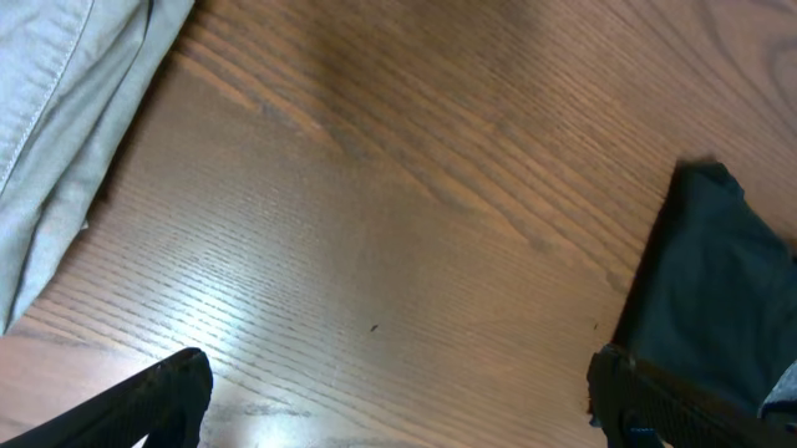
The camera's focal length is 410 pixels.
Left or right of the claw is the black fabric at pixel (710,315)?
Right

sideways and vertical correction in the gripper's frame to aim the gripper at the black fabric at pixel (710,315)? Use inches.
10.8in right / 6.1in down

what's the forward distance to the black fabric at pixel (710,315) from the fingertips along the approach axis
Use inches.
Approximately 8.4in

